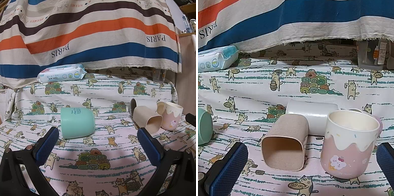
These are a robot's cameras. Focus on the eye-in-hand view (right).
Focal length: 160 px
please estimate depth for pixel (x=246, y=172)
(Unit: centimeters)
23.8 cm

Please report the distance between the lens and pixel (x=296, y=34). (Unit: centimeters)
34.3 cm

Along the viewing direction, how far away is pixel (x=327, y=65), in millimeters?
425 mm

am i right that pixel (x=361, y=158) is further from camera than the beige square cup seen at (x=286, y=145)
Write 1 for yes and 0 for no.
0

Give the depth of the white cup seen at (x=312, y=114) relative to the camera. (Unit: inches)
12.9 in

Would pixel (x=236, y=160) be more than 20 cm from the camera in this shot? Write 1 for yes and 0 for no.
0

